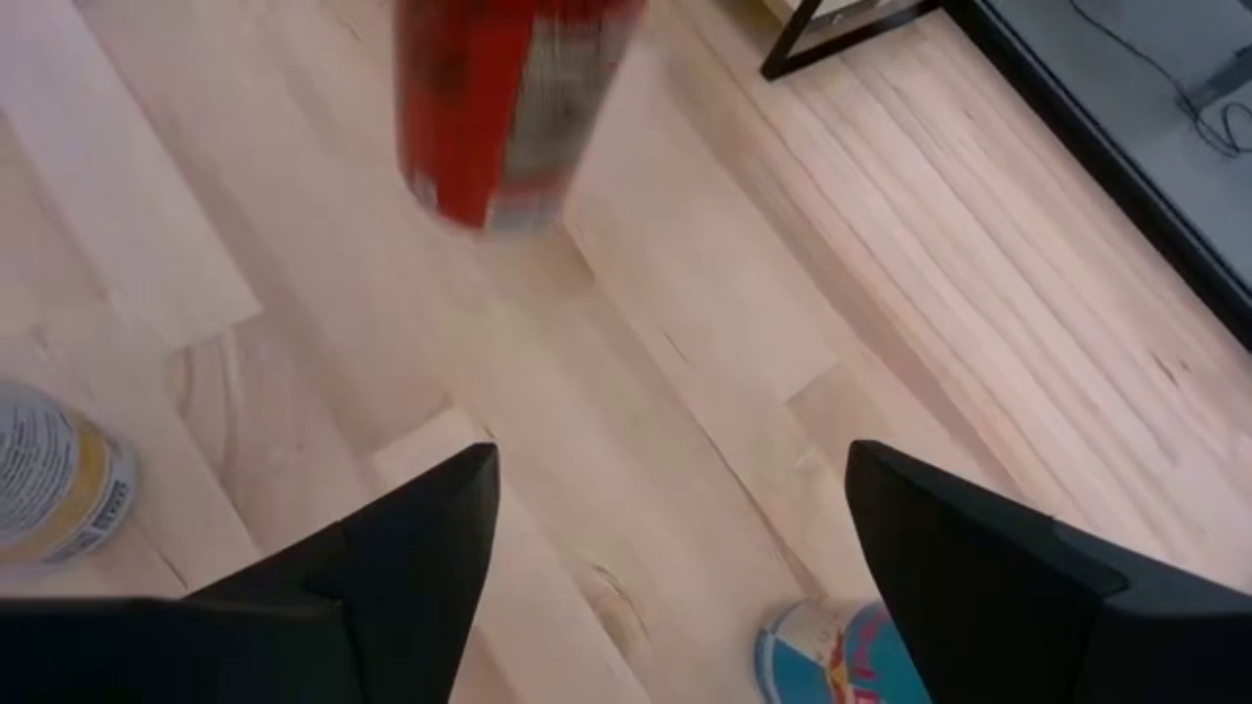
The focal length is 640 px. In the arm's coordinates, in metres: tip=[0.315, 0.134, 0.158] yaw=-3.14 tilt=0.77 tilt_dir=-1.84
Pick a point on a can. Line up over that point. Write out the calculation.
Can: at (67, 466)
Going straight down, the gripper lands at: (542, 546)
Offset right in the image: about -0.151 m
Offset up in the image: about 0.014 m
Image right, in the arm's axes = (cos(yaw), sin(yaw)) = (cos(-3.14), sin(-3.14)) = (-1.000, -0.002)
Image up, in the arm's axes = (-sin(yaw), cos(yaw)) = (0.002, -1.000)
Move = offset right * image right + offset up * image up = -0.151 * (-1.000, -0.002) + 0.014 * (0.002, -1.000) = (0.151, -0.014) m
New position = tip + move = (0.315, 0.134) + (0.151, -0.014) = (0.466, 0.120) m
Length of the move = sqrt(0.151^2 + (-0.014)^2) = 0.152 m
Lined up before the move (within 0.02 m)? 0.152 >= 0.02, so no
